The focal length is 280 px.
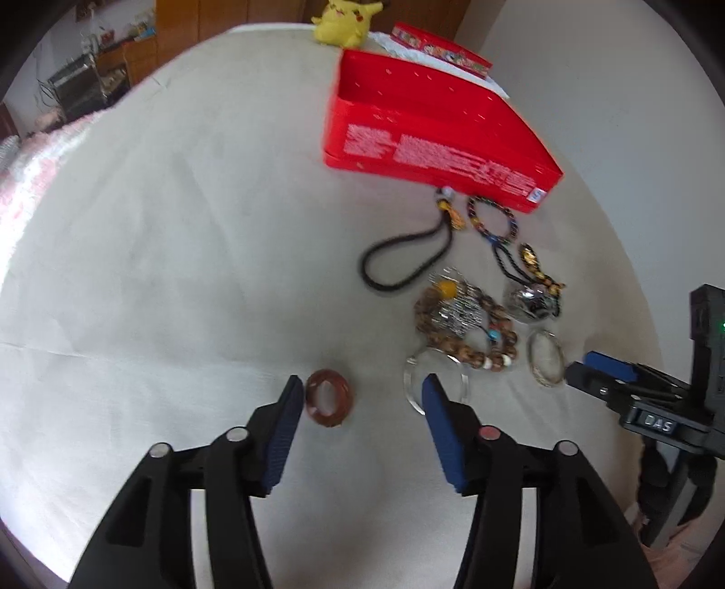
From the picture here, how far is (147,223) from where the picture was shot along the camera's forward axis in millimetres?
162

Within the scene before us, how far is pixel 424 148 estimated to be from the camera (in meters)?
0.206

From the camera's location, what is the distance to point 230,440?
6.9 cm

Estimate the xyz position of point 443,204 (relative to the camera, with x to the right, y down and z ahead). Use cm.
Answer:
(7.3, -9.4, 23.1)

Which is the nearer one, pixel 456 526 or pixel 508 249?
pixel 456 526

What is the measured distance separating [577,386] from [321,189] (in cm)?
25.6

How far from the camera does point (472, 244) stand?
224 millimetres

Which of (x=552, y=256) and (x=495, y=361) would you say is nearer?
(x=495, y=361)

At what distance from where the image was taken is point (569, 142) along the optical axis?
2.448 ft

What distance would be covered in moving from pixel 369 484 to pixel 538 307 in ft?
0.599

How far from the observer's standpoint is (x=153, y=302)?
0.465 ft

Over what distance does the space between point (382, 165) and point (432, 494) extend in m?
0.254

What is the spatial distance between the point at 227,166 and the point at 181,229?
7.7cm

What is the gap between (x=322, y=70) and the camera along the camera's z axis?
338mm

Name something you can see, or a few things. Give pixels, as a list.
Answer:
- brown ring (329,398)
- open red tin (431,118)
- black cord (405,258)
- wooden bead bracelet (466,324)
- coloured bead bracelet (493,217)
- thin silver hoop (409,381)

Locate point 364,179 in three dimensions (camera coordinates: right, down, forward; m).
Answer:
(0.002, -0.114, 0.227)

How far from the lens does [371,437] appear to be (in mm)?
142

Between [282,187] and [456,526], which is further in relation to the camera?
[282,187]
